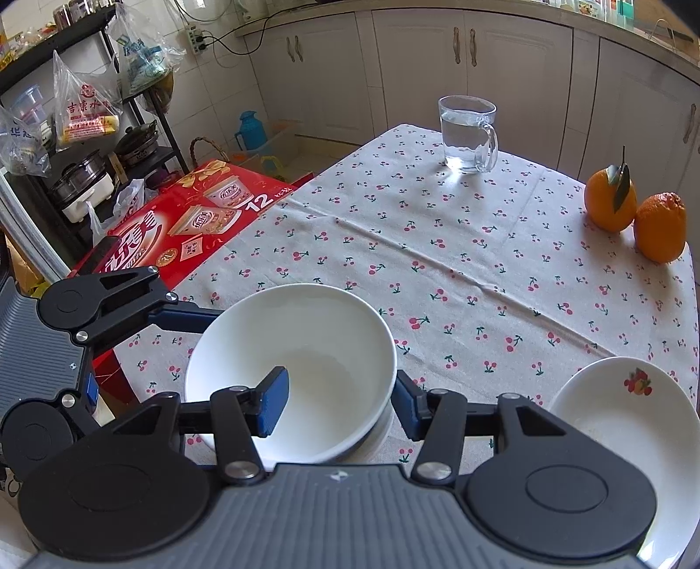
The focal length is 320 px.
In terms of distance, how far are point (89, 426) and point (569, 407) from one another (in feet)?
0.946

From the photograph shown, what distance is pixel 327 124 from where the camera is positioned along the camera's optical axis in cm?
150.3

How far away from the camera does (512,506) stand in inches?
1.72

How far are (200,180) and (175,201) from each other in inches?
2.76

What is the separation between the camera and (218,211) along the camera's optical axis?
49.9 centimetres

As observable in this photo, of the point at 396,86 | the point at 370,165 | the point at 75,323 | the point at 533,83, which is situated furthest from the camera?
the point at 396,86

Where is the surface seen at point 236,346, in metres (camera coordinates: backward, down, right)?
(-0.169, 0.025, -0.055)

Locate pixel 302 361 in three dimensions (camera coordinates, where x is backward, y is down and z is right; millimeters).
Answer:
(-175, 33, -19)

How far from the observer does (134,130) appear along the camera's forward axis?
3.555 feet

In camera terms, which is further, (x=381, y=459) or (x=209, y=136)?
(x=209, y=136)

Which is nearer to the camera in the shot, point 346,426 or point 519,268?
point 346,426

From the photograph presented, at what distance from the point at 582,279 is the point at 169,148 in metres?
1.476

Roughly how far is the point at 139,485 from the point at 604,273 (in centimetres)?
40.8

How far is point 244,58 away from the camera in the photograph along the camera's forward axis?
1389 mm

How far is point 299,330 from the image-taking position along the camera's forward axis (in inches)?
6.97

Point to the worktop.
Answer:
(459, 271)

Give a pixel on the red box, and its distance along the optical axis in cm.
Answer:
(192, 219), 50.2 cm

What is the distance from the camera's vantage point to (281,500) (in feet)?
0.156

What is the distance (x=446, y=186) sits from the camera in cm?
40.0
